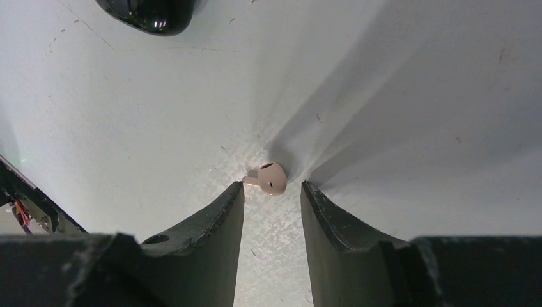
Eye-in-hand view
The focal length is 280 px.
[INFO] the pale beige earbud camera depth: 15cm.
